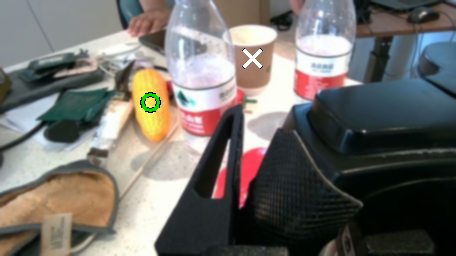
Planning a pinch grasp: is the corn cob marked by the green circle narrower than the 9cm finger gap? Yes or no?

Yes

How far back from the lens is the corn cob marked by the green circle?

Around 36.1cm.

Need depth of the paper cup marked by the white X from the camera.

About 39.7cm from the camera.

